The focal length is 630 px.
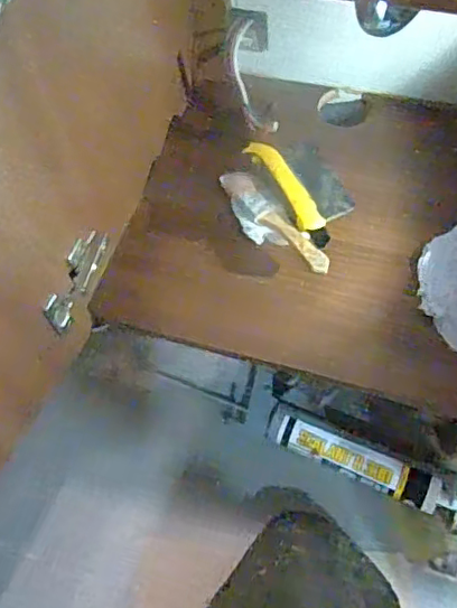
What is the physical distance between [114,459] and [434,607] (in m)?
0.420

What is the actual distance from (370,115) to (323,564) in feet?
1.716

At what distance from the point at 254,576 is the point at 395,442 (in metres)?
0.259

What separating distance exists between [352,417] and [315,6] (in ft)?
1.747

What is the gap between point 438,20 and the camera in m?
0.714

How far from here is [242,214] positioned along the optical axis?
27.96 inches

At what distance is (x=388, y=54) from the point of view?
775mm

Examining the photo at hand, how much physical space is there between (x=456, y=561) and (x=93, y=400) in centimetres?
49.2

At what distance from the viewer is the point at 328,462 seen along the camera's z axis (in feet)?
2.667

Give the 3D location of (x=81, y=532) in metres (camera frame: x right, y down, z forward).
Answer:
(-0.183, 0.281, 0.824)

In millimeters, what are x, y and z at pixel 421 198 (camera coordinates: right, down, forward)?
(234, -128, 749)

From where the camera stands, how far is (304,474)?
0.817m

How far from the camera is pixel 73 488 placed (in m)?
0.839

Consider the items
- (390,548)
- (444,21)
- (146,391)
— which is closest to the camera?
(444,21)

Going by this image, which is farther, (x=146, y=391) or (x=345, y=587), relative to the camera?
(x=146, y=391)

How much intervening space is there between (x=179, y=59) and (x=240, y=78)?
0.085 m

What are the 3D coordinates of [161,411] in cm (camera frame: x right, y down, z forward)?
(-9.0, 14.3, 87.3)

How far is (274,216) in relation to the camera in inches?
27.94

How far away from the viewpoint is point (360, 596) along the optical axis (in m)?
0.638

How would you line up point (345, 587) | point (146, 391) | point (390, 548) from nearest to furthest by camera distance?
point (345, 587) < point (390, 548) < point (146, 391)

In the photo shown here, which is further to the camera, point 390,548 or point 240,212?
point 390,548

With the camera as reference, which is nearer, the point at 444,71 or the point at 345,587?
the point at 345,587

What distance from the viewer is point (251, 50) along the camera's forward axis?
0.832m
